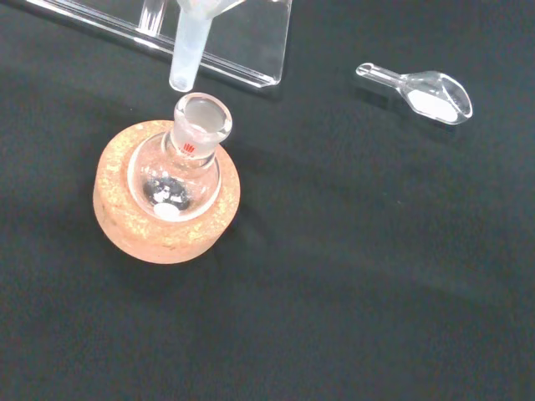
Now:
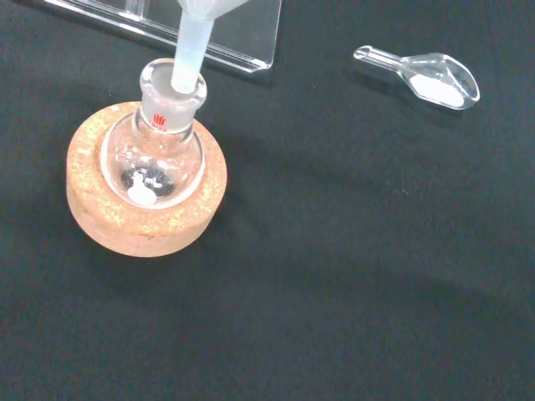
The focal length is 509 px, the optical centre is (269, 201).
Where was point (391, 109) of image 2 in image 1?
[389, 123]
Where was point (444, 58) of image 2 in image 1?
[440, 76]
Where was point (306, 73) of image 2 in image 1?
[311, 87]
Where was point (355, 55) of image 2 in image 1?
[358, 72]
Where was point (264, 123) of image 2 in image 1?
[272, 136]
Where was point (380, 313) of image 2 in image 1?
[375, 317]
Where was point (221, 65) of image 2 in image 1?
[233, 80]
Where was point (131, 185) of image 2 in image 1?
[154, 199]
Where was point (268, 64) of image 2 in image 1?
[277, 81]
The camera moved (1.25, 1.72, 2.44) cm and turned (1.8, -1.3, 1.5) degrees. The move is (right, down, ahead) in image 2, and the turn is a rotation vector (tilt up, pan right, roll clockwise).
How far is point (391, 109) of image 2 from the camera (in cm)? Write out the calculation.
Match in image 1: (389, 123)
Lens distortion: small
Corrected for the turn = (389, 123) rotated by (-1.8, 1.3, -1.5) degrees = (399, 136)
Disparity in y = 136 - 109 = 27 px
Pixels from centre = 136 - 201 = -65 px
Depth = (focal length × move down - pixels from centre × move ahead) / disparity = (509 × 1.72 - (-65) × 2.44) / 27 = (875.48 - (-158.6)) / 27 = 1034.08 / 27 = 38.3 cm
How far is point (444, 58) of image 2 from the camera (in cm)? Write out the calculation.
Match in image 1: (440, 76)
Lens distortion: small
Corrected for the turn = (440, 76) rotated by (-1.8, 1.3, -1.5) degrees = (449, 87)
Disparity in y = 87 - 58 = 29 px
Pixels from centre = 87 - 201 = -114 px
Depth = (focal length × move down - pixels from centre × move ahead) / disparity = (509 × 1.72 - (-114) × 2.44) / 29 = (875.48 - (-278.16)) / 29 = 1153.64 / 29 = 39.8 cm
